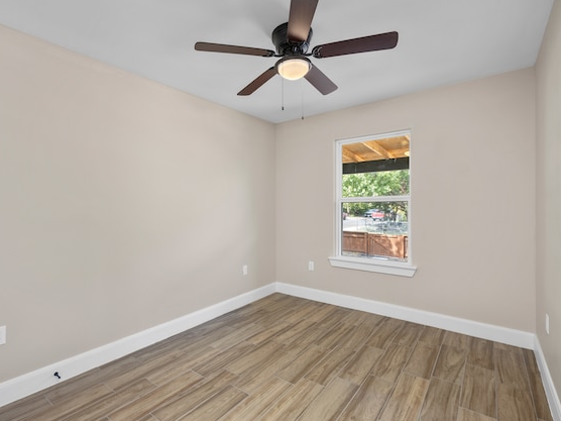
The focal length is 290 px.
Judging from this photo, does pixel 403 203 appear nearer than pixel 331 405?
No

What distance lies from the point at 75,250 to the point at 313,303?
280 centimetres

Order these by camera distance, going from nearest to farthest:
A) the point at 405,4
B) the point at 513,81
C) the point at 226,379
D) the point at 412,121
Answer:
the point at 405,4, the point at 226,379, the point at 513,81, the point at 412,121

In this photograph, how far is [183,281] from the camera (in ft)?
10.4

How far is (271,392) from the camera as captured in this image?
6.95 ft

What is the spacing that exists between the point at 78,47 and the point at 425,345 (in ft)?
12.9

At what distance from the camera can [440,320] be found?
3143mm

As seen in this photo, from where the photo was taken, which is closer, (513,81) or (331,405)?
(331,405)

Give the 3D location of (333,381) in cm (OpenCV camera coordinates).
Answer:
(40, 130, 225)

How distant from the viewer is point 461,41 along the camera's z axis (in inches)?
88.7

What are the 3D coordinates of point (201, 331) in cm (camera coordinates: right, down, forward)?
(-84, 128, 312)

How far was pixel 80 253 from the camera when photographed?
2.36m

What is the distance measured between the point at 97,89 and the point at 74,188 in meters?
0.87

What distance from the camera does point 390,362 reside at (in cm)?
250

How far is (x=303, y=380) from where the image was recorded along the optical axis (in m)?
2.26

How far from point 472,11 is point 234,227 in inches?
120

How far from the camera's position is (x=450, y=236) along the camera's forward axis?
3090 mm

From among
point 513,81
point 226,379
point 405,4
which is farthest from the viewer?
point 513,81

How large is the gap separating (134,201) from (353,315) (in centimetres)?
273

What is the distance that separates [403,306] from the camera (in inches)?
133

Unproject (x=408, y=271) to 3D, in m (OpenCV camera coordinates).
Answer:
(1.43, 0.68, 3.32)

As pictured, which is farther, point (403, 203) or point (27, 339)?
point (403, 203)

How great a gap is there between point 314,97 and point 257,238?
2010 mm
